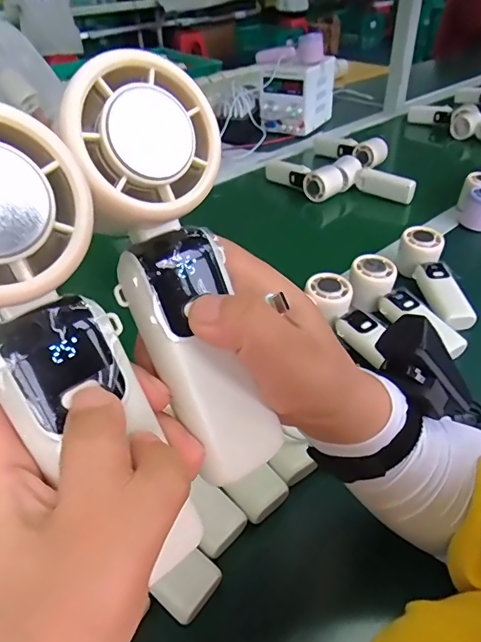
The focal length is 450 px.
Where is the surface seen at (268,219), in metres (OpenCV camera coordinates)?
(0.057, -0.208, 0.928)

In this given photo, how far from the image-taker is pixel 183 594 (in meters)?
0.321

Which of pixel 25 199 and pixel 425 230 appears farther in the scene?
pixel 425 230

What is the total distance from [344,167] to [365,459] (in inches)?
27.98

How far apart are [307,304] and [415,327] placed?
95 mm

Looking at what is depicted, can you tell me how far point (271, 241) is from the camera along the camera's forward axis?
945 mm

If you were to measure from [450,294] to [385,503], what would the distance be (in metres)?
0.358

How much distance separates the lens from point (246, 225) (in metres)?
0.947

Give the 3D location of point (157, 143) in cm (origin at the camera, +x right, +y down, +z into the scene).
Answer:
(-2.9, -6.3, 16.1)

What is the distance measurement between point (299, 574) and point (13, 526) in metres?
0.374

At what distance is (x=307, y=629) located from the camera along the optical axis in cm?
42.9

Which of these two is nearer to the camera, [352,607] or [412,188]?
[352,607]

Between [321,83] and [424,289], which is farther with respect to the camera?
[321,83]

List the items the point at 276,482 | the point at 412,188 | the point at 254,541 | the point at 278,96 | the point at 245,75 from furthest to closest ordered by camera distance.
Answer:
1. the point at 245,75
2. the point at 278,96
3. the point at 412,188
4. the point at 254,541
5. the point at 276,482

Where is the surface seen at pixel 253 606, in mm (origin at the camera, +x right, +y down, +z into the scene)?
(12, 272, 432)

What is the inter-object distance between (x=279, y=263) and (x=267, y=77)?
0.486 m

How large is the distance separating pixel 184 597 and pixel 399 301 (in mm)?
386

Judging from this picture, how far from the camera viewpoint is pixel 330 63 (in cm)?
112.8

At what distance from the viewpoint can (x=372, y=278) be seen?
0.552 meters

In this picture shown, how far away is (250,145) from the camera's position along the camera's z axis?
109.2 cm

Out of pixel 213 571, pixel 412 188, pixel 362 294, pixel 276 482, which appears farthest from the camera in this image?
pixel 412 188

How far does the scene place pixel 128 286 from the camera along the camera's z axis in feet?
0.572

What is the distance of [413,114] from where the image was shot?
1193 millimetres
